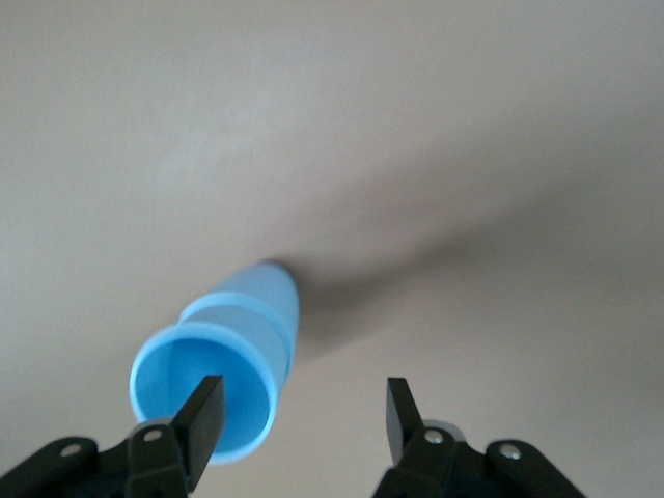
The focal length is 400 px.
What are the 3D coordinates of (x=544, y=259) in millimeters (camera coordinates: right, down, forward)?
(179, 8, 341)

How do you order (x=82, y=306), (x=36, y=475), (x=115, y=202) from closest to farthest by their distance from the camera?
1. (x=36, y=475)
2. (x=115, y=202)
3. (x=82, y=306)

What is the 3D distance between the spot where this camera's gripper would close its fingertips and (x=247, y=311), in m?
0.087

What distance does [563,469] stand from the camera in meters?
0.391

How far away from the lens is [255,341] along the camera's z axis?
20.8 cm

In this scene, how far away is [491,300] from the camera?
1.152ft

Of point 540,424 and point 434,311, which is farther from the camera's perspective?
point 540,424

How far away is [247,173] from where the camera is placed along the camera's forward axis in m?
0.331

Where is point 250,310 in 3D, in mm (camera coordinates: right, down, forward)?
(-50, 36, 240)

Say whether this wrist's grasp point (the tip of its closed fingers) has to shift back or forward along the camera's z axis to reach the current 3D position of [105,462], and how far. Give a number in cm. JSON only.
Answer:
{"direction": "back", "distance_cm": 5.6}

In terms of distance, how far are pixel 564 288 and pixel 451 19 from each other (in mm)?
240

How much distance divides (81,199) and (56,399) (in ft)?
0.672

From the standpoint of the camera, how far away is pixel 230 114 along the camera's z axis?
0.320 metres

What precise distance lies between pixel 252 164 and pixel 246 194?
0.084 feet

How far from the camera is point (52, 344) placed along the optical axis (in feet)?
1.233

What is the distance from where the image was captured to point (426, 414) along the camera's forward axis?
380 millimetres

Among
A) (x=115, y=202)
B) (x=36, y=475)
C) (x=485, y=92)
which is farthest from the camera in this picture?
(x=115, y=202)

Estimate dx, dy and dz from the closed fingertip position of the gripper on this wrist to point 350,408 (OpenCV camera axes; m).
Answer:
(0.026, 0.090, 0.218)

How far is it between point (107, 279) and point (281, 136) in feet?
0.664

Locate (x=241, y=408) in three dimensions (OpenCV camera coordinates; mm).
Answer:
(-52, 87, 221)

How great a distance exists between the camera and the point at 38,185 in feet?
1.110

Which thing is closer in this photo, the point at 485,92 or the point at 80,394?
the point at 485,92

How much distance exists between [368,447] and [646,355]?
26.9cm

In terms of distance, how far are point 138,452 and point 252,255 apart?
248 millimetres

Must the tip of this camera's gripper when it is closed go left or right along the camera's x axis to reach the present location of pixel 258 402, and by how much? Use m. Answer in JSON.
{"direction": "left", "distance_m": 0.030}

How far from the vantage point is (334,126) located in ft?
1.049
